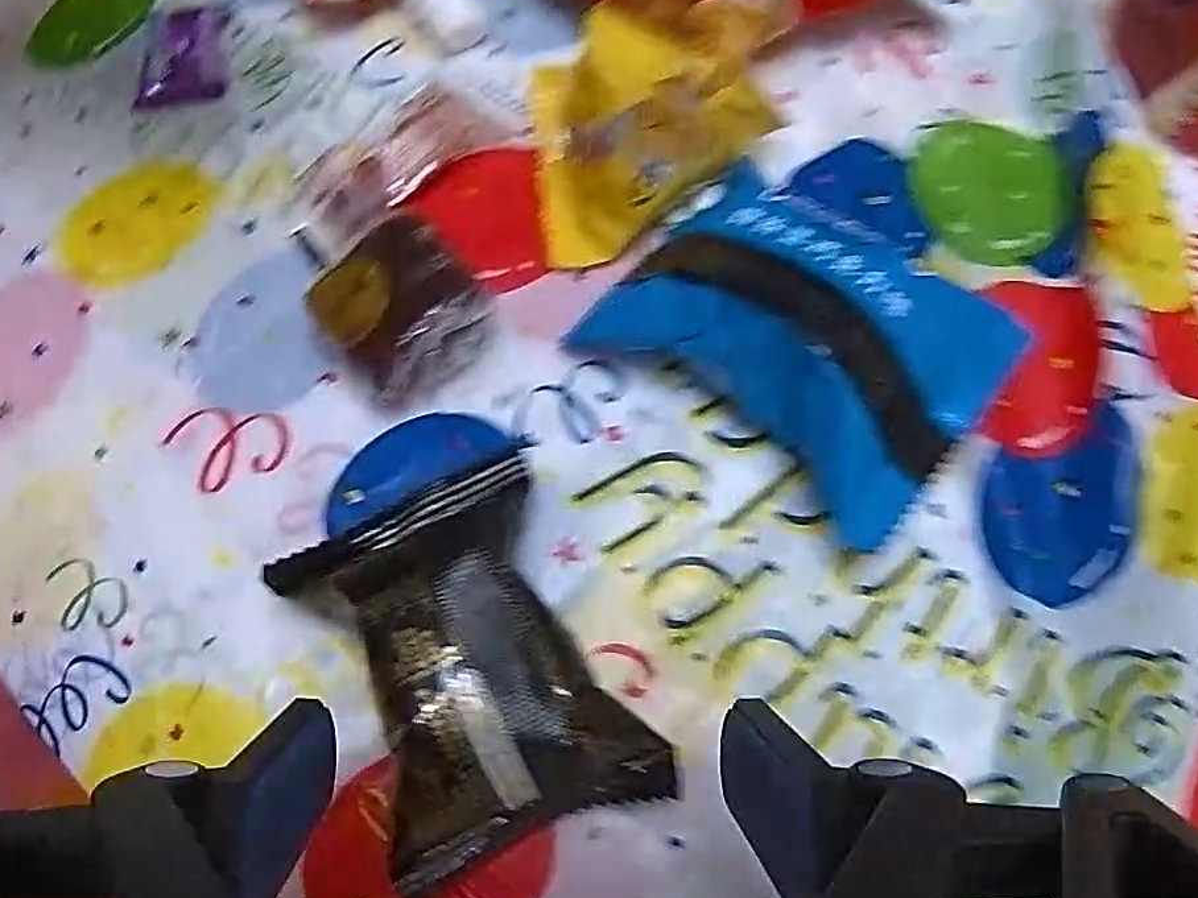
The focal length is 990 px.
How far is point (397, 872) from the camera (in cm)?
17.0
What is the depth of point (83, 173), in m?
0.255
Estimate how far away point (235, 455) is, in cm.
22.1
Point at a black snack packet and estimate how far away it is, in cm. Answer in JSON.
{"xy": [505, 733], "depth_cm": 16.9}
